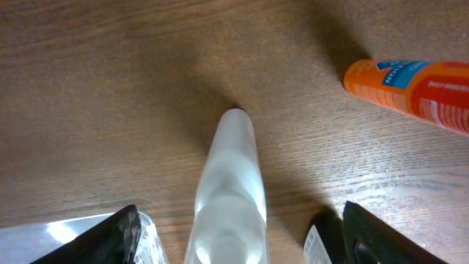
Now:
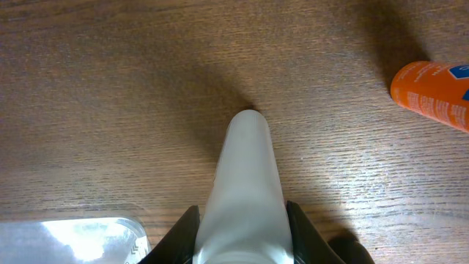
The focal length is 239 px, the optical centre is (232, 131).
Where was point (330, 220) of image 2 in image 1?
[310, 199]
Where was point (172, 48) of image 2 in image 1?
[166, 65]
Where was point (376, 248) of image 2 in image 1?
hidden
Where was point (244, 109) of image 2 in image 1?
[229, 109]
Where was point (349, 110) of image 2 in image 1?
[313, 103]
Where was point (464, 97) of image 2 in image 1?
[383, 83]
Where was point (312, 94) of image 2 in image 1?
[282, 92]
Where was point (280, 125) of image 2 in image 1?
[259, 119]
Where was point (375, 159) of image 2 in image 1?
[341, 142]
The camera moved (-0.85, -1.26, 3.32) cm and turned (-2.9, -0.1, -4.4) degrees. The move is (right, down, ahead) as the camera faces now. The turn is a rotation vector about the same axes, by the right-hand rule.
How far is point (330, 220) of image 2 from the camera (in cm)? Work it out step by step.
Same point in image 1: (310, 199)
Lens distortion: small
Without the rotation = (310, 199) rotated by (2.9, 0.1, 4.4) degrees = (304, 192)
Disparity in y = 192 - 220 = -28 px
Pixels from centre = 192 - 131 = 61 px
Depth = (focal length × move down - pixels from centre × move ahead) / disparity = (239 × (-1.26) - 61 × 3.32) / (-28) = (-301.14 - 202.52) / (-28) = -503.66 / (-28) = 18.0 cm
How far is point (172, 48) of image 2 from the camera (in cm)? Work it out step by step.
Same point in image 1: (166, 65)
Lens distortion: small
Without the rotation = (166, 65) rotated by (2.9, 0.1, 4.4) degrees = (171, 47)
Disparity in x = 171 - 172 = -1 px, too small to triangulate
Estimated depth ≈ 14.1 cm
